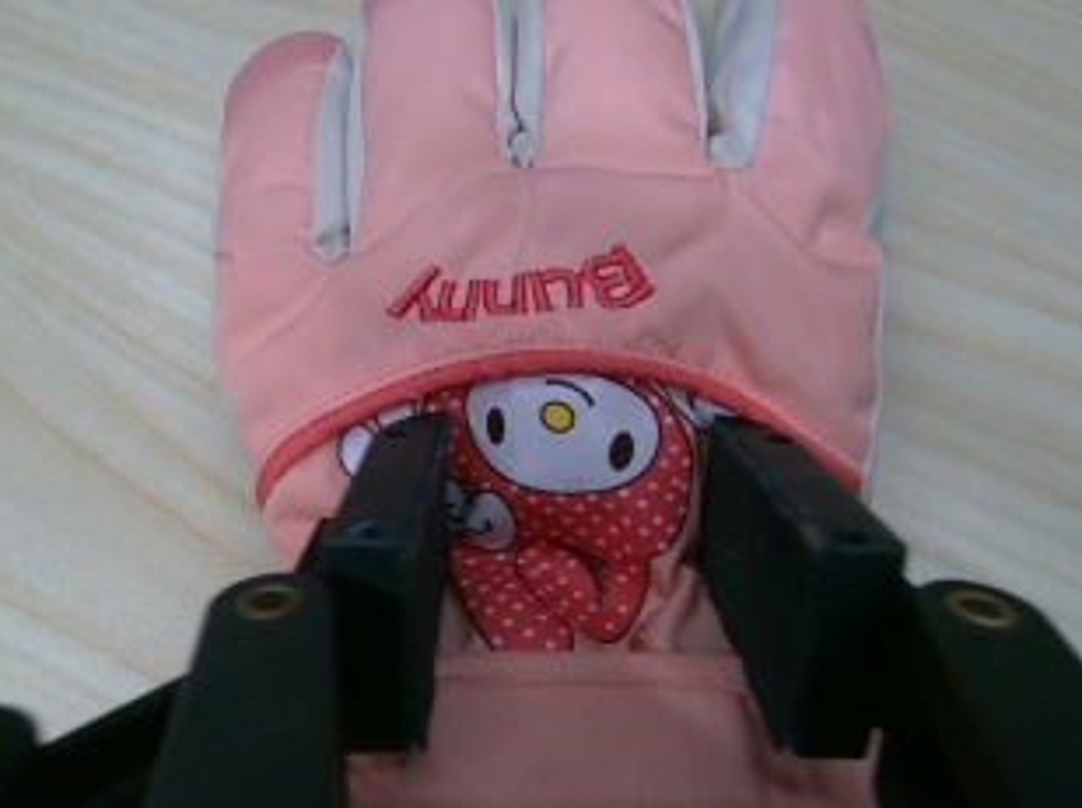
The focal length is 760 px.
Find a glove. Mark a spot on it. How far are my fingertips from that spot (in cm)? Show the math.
Where the fingertips would meet: pixel (563, 463), depth ≈ 11.2 cm
Glove: pixel (548, 250), depth ≈ 9.5 cm
Ahead = object depth - fingertip depth = 9.5 - 11.2 = -1.7 cm
Right of the fingertips ≈ -0.3 cm
Down from the fingertips ≈ -2.8 cm
Distance = sqrt(ahead^2 + right^2 + down^2) = sqrt((-1.7)^2 + (-0.3)^2 + (-2.8)^2) = 3.3 cm
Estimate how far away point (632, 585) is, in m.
0.091
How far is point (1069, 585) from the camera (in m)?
0.129
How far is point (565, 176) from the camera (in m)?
0.098
